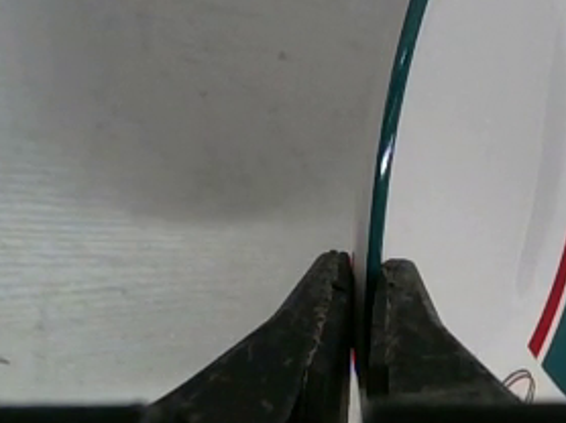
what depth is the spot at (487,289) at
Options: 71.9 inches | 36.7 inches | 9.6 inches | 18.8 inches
9.6 inches
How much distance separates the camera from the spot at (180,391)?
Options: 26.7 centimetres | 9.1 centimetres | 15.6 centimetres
9.1 centimetres
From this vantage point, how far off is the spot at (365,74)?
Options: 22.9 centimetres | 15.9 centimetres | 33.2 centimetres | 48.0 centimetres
33.2 centimetres
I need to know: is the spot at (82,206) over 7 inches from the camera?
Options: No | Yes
Yes
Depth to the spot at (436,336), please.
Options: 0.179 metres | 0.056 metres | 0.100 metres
0.100 metres
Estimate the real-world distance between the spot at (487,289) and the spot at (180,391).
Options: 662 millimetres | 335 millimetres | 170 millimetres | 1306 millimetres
170 millimetres
